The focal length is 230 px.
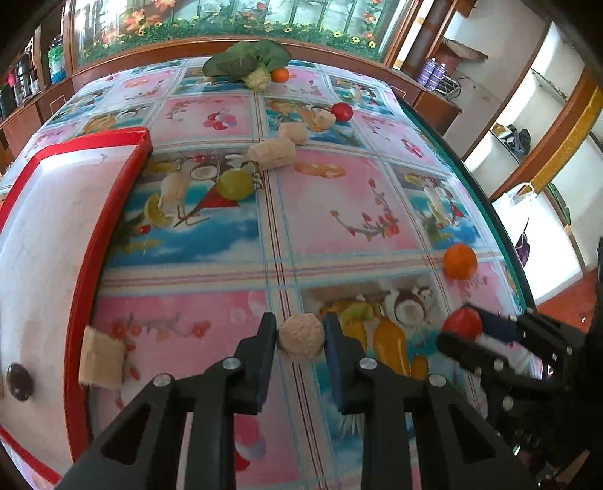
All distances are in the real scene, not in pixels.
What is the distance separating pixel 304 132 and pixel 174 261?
0.573 ft

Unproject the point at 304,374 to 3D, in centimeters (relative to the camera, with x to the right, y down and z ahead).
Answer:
(0.4, 6.8, 12.4)

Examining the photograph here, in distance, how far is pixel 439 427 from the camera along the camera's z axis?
0.147 ft

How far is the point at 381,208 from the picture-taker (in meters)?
0.209

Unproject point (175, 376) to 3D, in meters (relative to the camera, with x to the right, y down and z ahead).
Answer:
(-0.070, 0.066, 0.105)

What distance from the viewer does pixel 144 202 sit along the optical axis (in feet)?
0.502

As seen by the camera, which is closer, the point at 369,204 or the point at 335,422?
the point at 335,422

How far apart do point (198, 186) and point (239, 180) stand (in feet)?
0.134

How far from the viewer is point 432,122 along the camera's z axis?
111.9 cm

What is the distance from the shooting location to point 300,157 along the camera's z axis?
0.713 feet

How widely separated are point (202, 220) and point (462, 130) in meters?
1.659

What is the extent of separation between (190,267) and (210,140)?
0.144m

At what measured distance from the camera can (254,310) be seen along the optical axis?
0.137 m

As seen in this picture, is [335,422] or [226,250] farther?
[226,250]

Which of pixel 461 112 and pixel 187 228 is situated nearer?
pixel 187 228

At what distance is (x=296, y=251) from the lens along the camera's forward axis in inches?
6.44

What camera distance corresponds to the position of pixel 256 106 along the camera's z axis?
0.258 metres

